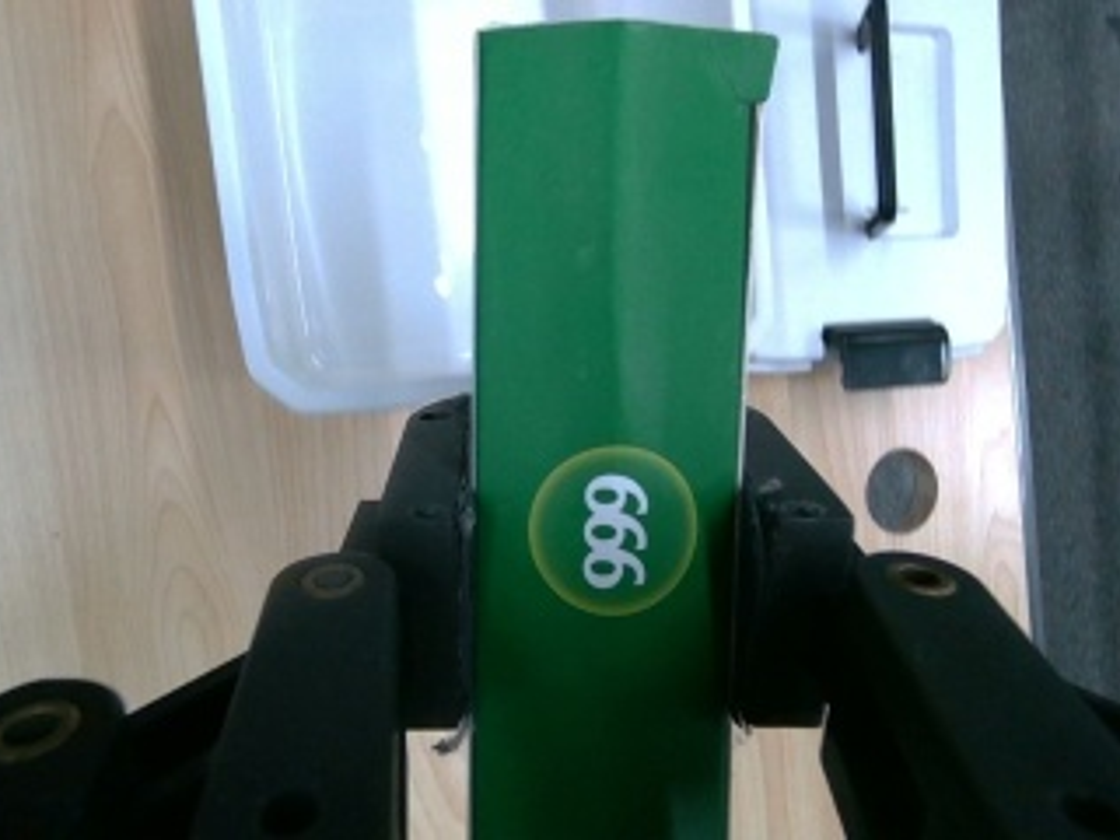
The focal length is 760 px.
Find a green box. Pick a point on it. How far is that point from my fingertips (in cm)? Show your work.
Where the fingertips would meet: at (580, 463), depth: about 11.2 cm
Green box: at (617, 99), depth: about 7.7 cm
Ahead = object depth - fingertip depth = 7.7 - 11.2 = -3.5 cm
Right of the fingertips: about 0.1 cm
Down from the fingertips: about -3.9 cm
Straight-line distance = sqrt(ahead^2 + right^2 + down^2) = sqrt((-3.5)^2 + 0.1^2 + (-3.9)^2) = 5.2 cm
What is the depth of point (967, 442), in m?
0.447
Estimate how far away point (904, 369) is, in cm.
39.1
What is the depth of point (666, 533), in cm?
8.1
